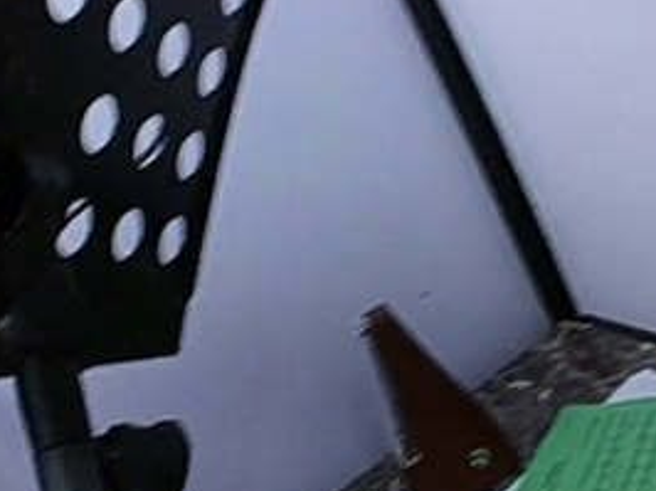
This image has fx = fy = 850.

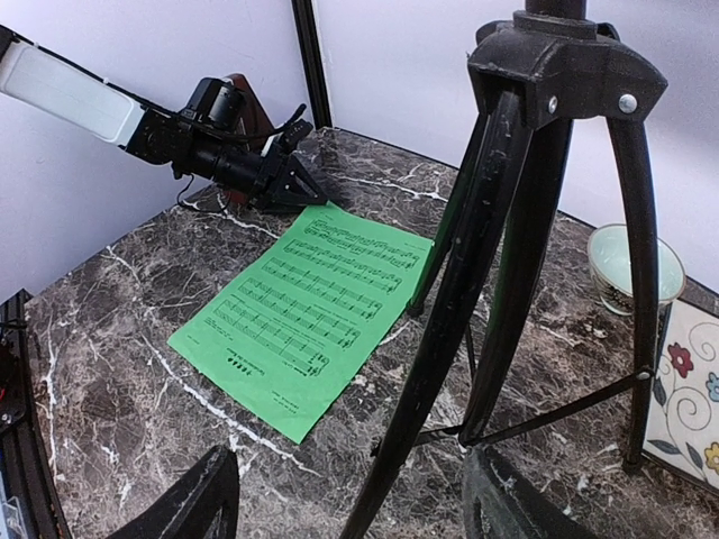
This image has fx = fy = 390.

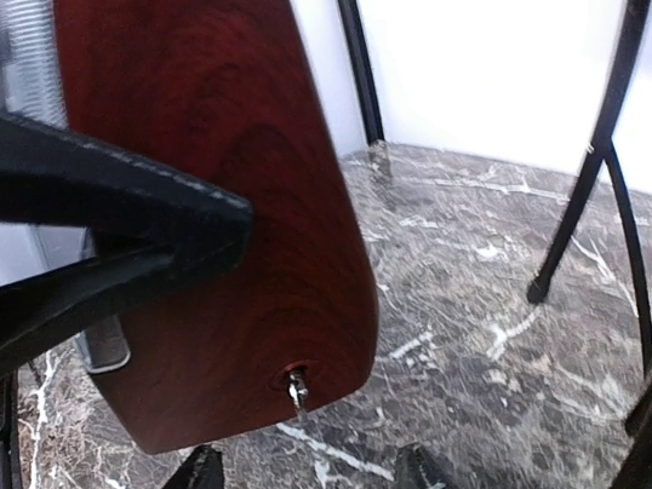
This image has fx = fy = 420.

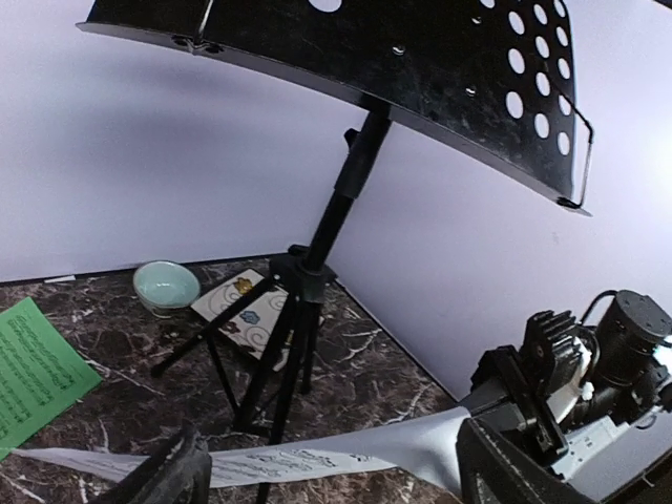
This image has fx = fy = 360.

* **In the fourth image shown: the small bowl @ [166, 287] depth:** 60.4 cm
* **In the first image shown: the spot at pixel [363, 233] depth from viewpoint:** 95.4 cm
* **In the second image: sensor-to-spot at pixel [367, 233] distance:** 51.0 cm
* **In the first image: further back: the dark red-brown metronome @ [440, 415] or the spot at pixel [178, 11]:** The dark red-brown metronome @ [440, 415]
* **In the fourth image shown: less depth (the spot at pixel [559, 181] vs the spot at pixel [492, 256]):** The spot at pixel [559, 181]
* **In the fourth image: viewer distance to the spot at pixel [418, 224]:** 83.4 cm
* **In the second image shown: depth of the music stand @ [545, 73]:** 7.5 cm
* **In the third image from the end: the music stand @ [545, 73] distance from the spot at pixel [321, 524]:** 31.2 cm
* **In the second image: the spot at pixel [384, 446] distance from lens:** 15.0 cm
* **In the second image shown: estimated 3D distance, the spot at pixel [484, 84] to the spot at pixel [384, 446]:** 13.8 cm
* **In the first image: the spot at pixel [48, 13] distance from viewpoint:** 25.7 cm
